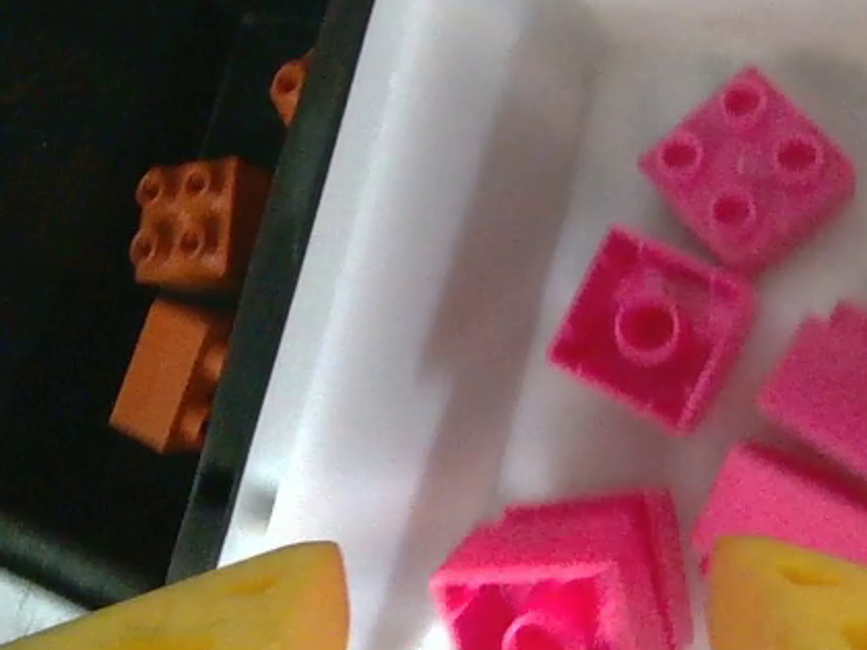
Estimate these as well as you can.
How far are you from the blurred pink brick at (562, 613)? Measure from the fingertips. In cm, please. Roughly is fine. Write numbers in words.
Four centimetres.

